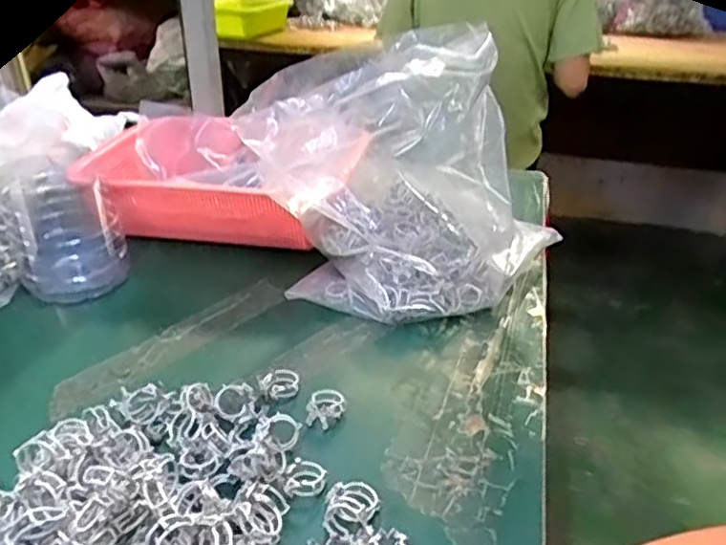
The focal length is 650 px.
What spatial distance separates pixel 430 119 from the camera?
51.6 cm

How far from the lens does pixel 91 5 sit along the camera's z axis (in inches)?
73.82

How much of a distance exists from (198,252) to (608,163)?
5.441 ft

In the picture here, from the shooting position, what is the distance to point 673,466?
1.34 metres

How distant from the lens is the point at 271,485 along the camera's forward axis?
0.40 meters

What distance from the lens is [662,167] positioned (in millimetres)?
2059

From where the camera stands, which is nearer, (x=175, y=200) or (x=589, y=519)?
(x=175, y=200)

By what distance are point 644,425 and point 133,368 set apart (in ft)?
4.24

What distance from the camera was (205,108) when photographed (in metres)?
0.80

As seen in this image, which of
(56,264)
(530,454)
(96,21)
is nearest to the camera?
(530,454)

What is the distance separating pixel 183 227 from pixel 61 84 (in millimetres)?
250

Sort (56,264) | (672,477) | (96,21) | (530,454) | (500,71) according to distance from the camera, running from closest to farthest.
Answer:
(530,454) < (56,264) < (500,71) < (672,477) < (96,21)

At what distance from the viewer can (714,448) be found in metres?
1.43

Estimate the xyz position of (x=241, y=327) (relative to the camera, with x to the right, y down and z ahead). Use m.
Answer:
(-0.106, 0.048, 0.566)

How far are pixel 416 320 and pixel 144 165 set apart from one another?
0.40 metres

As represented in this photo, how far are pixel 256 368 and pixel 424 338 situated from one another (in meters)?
0.14

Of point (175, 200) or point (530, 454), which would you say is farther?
point (175, 200)

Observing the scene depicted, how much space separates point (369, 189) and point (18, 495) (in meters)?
0.44

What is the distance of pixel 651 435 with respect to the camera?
1435mm

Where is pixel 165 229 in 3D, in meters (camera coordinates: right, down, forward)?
(-0.206, -0.044, 0.678)

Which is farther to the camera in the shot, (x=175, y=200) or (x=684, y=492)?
(x=684, y=492)

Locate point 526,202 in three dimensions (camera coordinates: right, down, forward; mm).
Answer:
(190, -81, 752)

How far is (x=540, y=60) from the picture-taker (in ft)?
3.64
